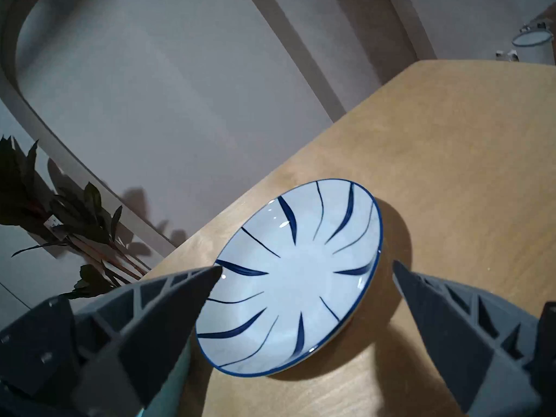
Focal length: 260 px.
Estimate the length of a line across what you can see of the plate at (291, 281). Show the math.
Physical size ~ 18.7 cm
Edges: (221, 371), (358, 184)
Size in the image = sqrt((358 - 221)**2 + (371 - 184)**2) = 232 px
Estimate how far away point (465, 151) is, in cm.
24.9
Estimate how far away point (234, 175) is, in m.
1.663
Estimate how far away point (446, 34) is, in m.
1.490
